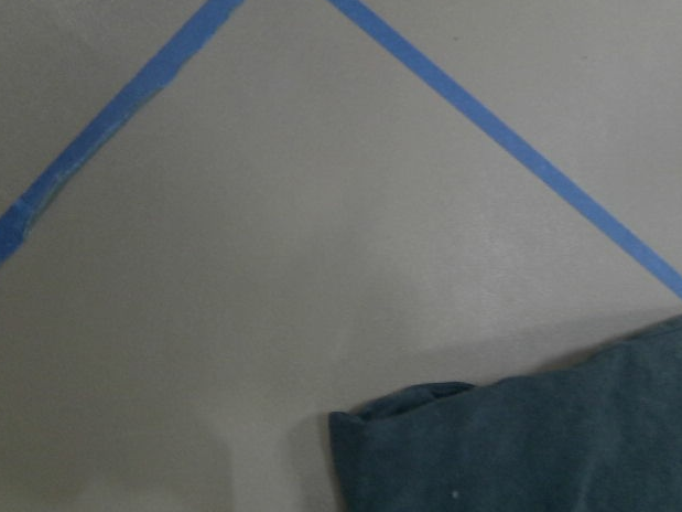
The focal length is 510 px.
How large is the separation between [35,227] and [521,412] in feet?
0.588

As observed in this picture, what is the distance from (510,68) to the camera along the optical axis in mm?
231

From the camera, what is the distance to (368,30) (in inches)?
8.31

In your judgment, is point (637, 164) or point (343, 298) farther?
point (637, 164)

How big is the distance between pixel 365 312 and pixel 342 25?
0.116m

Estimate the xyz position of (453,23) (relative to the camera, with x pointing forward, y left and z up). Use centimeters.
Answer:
(22.5, -4.9, 10.2)

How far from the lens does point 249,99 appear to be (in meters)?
0.191

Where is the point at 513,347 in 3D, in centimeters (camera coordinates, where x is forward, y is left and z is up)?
(20.8, -7.0, -3.7)

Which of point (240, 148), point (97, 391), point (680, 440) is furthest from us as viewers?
point (680, 440)

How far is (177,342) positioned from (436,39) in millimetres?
163

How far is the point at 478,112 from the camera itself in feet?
0.728

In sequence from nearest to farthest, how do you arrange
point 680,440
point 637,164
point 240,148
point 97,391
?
point 97,391 → point 240,148 → point 680,440 → point 637,164

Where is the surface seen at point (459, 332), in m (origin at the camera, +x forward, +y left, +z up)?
(0.202, -0.047, -0.030)

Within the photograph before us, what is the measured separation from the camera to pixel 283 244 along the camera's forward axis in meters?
0.186

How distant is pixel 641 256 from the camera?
0.775ft

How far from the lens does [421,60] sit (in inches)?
8.54

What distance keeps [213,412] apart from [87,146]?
0.097m

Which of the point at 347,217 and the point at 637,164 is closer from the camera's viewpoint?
the point at 347,217

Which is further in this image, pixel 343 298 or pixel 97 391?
pixel 343 298

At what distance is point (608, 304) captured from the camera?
0.226m

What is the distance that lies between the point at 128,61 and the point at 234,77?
1.45 inches

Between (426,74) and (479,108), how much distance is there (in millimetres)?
28

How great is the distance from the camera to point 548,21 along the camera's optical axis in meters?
0.243
